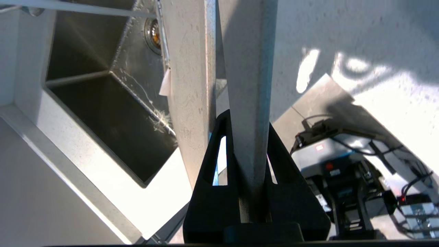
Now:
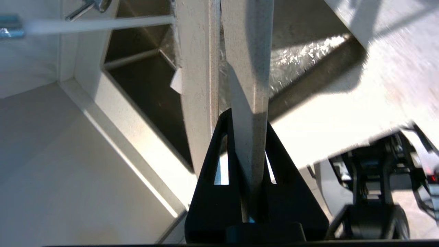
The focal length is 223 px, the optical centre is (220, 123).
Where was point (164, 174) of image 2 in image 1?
[116, 197]
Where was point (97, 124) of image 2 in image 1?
[38, 149]
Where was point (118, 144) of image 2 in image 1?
[62, 169]
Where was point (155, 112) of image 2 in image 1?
[103, 128]
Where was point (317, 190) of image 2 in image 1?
hidden
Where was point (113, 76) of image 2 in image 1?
[56, 94]
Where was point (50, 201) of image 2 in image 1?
out of view
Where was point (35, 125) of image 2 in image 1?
out of view
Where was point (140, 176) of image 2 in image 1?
[87, 203]
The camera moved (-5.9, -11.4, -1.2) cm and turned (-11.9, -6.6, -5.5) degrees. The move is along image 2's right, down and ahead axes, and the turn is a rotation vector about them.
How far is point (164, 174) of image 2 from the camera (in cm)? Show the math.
Same point in image 1: (116, 197)
Lens distortion: small
Without the rotation = (116, 197) rotated by (11.9, 6.6, 5.5) degrees = (145, 138)
Shift in y = 138 - 174 = -36 px
Pixels from centre = 138 - 123 = 15 px
Depth = (focal length * move down - pixels from centre * move ahead) / shift = (223 * (-11.4) - 15 * (-1.2)) / (-36) = (-2542.2 - (-18)) / (-36) = -2524.2 / (-36) = 70.1 cm
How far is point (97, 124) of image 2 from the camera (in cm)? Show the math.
Same point in image 1: (38, 149)
Lens distortion: small
Without the rotation = (38, 149) rotated by (11.9, 6.6, 5.5) degrees = (77, 87)
Shift in y = 87 - 124 = -37 px
Pixels from centre = 87 - 123 = -36 px
Depth = (focal length * move down - pixels from centre * move ahead) / shift = (223 * (-11.4) - (-36) * (-1.2)) / (-37) = (-2542.2 - 43.2) / (-37) = -2585.4 / (-37) = 69.9 cm
